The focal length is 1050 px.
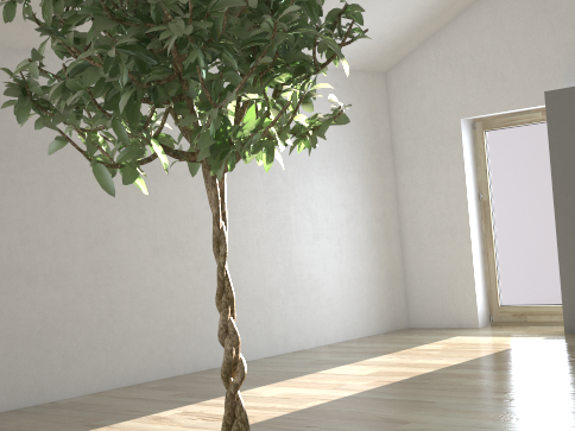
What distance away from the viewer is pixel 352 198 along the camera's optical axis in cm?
1099

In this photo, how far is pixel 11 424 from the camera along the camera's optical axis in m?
7.79

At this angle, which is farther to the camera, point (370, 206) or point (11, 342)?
point (370, 206)

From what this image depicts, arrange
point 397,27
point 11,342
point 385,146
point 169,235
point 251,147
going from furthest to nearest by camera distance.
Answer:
point 385,146
point 397,27
point 169,235
point 11,342
point 251,147

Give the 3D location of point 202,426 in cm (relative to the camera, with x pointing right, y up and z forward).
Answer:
(-53, -133, 679)

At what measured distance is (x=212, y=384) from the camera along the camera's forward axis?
8.69 meters

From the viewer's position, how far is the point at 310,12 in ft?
6.57

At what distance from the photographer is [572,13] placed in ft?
31.5

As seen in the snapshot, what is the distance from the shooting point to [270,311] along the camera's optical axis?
1018 centimetres

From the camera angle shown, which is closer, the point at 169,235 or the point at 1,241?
the point at 1,241

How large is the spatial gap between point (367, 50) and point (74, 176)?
3.35 meters

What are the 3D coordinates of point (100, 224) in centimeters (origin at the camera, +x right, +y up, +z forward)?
(-151, -9, 910)

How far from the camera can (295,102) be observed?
228 cm

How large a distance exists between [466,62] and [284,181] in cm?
219

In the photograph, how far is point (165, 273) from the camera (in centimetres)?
947

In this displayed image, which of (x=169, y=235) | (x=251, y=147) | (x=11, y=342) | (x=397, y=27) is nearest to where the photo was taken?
(x=251, y=147)

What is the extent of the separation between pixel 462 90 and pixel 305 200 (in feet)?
6.35

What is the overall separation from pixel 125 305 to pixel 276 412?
2.59 metres

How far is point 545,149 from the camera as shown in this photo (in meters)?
10.1

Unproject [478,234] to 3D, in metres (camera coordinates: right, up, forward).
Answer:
(1.95, -0.19, 10.74)

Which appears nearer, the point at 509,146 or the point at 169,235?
the point at 169,235

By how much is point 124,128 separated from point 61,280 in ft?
22.6

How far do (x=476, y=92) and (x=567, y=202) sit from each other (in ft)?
5.62
